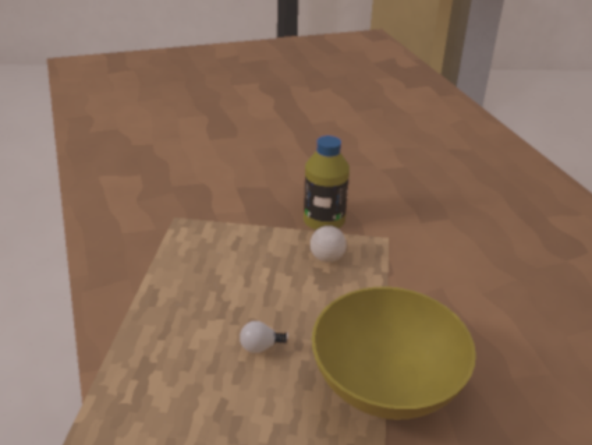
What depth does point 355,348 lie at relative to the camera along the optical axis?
2.190 ft

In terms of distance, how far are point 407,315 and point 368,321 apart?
41 mm

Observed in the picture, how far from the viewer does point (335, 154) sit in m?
0.79

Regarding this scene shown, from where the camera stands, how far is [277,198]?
897mm

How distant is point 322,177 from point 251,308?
18.3 cm

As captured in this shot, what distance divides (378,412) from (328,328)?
11.2 centimetres

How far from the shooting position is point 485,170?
3.190 feet

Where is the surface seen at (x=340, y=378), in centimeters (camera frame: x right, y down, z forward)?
(4.3, 14.9, 63.2)

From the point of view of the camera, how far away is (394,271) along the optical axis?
77.9 centimetres

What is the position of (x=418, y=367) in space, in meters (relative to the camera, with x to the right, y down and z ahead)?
(0.122, 0.144, 0.653)

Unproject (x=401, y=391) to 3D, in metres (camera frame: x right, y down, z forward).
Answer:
(0.101, 0.161, 0.629)

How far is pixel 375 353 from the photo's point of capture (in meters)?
0.67

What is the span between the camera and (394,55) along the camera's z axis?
1.34 m

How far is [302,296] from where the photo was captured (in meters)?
0.74

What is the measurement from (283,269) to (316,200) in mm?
101

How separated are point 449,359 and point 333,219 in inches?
10.10

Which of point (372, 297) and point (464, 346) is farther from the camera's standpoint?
point (372, 297)

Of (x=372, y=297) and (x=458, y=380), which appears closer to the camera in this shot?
(x=458, y=380)

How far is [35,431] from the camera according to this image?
1674mm

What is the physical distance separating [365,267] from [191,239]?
0.715 ft
